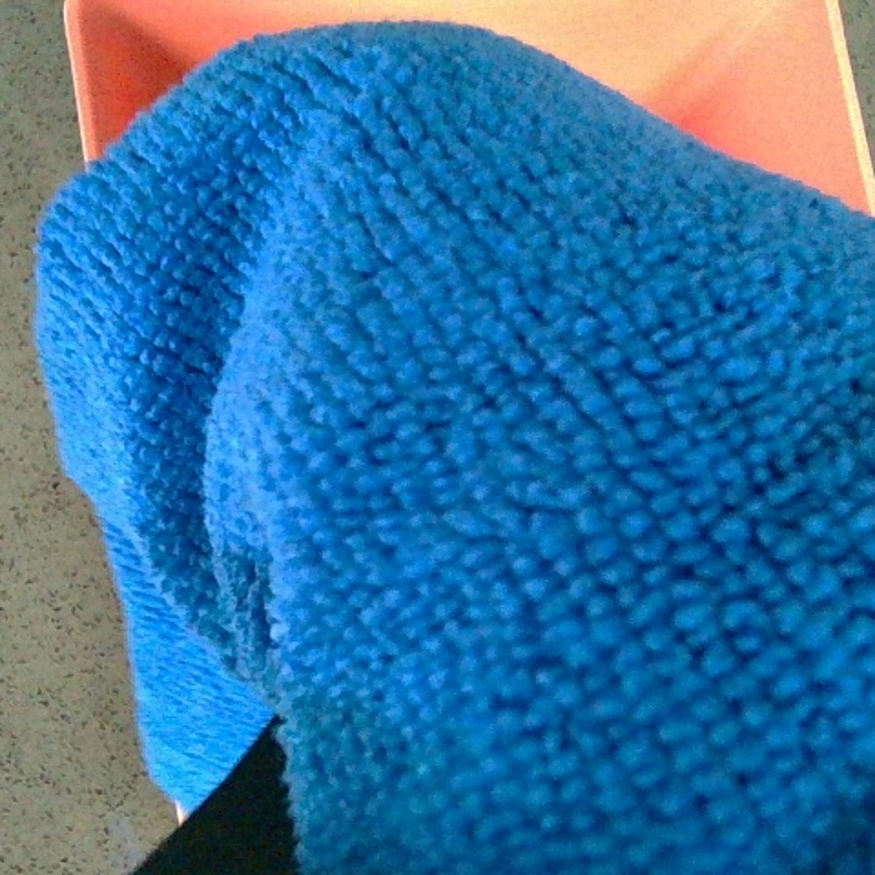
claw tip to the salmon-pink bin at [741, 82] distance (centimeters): 27
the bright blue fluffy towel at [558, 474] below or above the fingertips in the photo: above
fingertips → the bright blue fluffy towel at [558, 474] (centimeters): 4
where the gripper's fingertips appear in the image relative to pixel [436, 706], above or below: above
